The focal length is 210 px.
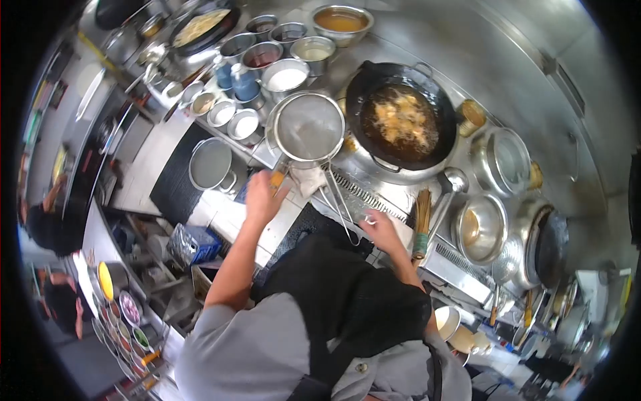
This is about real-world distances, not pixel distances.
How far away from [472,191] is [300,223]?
45.06 inches

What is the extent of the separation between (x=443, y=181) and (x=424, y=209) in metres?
0.226

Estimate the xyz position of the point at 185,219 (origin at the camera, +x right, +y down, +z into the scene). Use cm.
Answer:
(-127.3, 17.8, 143.3)

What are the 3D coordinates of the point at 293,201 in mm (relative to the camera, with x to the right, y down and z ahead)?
(-284, 21, 1472)

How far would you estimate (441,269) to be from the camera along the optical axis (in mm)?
692

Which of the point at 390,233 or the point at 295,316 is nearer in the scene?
the point at 295,316

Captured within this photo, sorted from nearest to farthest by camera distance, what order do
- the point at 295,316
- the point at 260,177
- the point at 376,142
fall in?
the point at 295,316 → the point at 260,177 → the point at 376,142

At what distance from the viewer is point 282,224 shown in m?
1.472

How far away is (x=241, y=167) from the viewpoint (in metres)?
1.114

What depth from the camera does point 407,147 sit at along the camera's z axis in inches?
27.13

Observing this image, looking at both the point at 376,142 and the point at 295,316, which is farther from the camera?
the point at 376,142

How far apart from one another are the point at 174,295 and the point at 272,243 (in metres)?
0.906

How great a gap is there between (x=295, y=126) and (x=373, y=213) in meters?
0.398

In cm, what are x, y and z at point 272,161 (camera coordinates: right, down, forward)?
(-21.9, -13.2, 71.6)

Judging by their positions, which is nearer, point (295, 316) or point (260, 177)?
point (295, 316)

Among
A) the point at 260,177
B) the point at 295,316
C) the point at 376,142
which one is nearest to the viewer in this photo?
the point at 295,316

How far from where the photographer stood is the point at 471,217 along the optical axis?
80.3 centimetres

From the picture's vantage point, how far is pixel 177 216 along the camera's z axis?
1443 millimetres

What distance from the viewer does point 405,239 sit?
0.694 meters

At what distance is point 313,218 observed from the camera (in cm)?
149.5

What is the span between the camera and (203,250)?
44.73 inches

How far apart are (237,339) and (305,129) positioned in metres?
0.654

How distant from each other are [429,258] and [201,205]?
1648 mm
